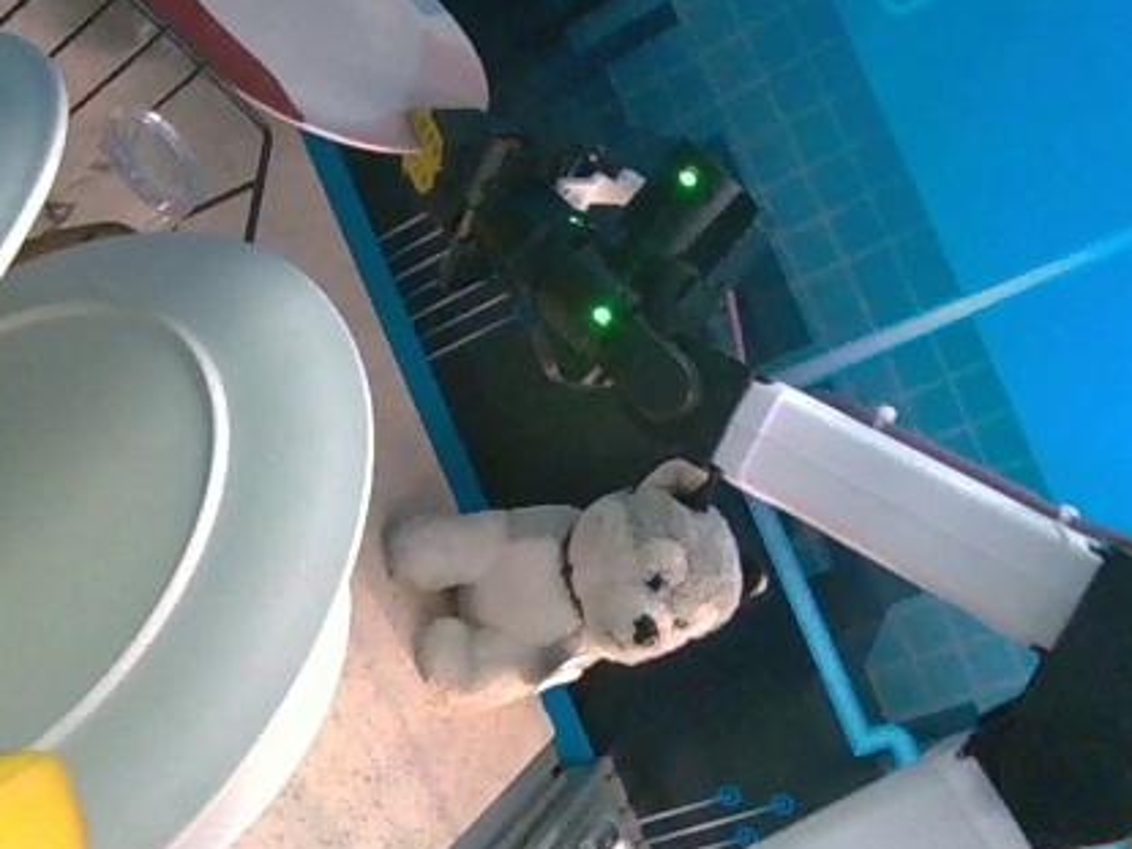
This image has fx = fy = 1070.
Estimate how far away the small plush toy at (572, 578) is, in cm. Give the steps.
Actual span ≈ 19.8 cm
Edges: (456, 611), (732, 534)
Span in pixels = √((732 − 456)² + (611 − 534)²) = 287 px
Distance from the camera = focal length × actual span / span in pixels = 1070 × 19.8 / 287 = 73.8 cm
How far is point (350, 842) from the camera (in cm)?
58.5
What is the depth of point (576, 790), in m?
0.83
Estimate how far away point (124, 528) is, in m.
0.29
